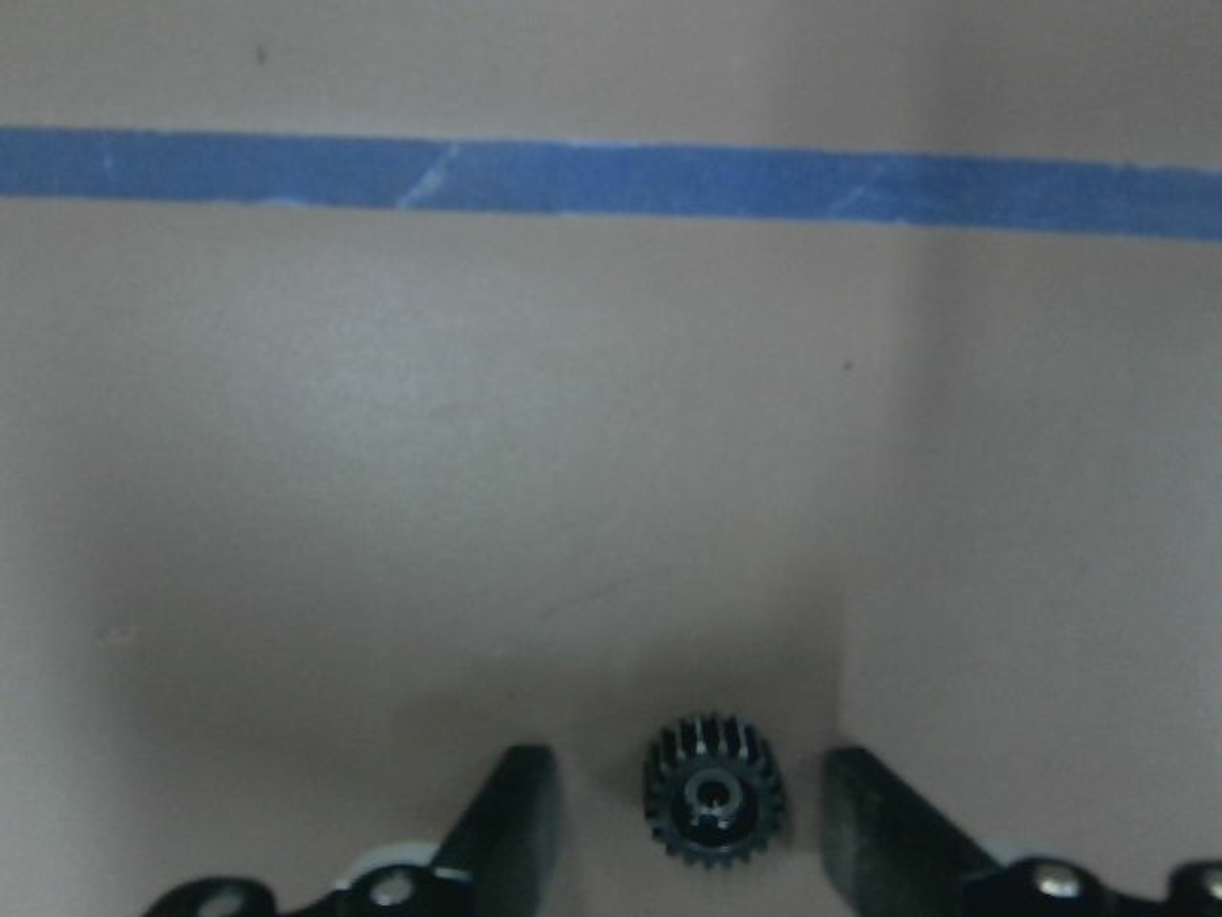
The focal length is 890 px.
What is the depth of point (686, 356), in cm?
13.4
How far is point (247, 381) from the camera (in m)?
0.136
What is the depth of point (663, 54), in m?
0.126
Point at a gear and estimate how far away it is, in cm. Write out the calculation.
Pixel: (715, 793)
Edge pixels: (702, 715), (723, 864)
Apparent size = √((723 − 702)² + (864 − 715)²) = 150 px
Physical size ≈ 2.3 cm
Distance = focal length × physical size / apparent size = 890 × 2.3 / 150 = 13.6 cm
